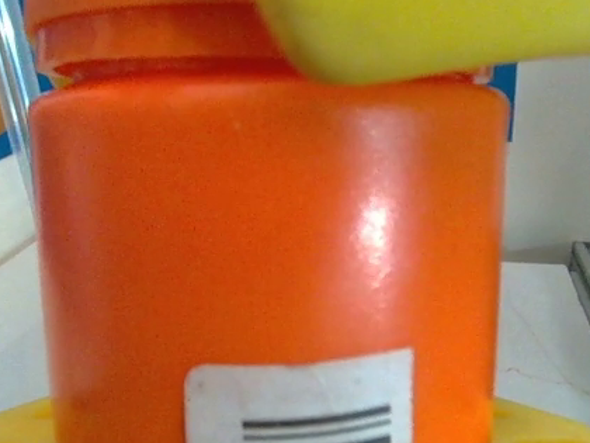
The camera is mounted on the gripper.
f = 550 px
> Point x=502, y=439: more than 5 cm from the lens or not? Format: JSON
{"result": true}
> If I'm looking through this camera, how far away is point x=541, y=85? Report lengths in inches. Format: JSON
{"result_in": 24.0}
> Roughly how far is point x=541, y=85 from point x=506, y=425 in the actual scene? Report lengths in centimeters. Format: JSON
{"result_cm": 61.3}
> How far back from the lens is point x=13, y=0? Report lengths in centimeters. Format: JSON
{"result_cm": 70.5}
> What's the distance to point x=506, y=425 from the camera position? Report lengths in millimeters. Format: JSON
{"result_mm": 75}
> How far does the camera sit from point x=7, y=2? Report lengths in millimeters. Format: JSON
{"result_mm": 703}
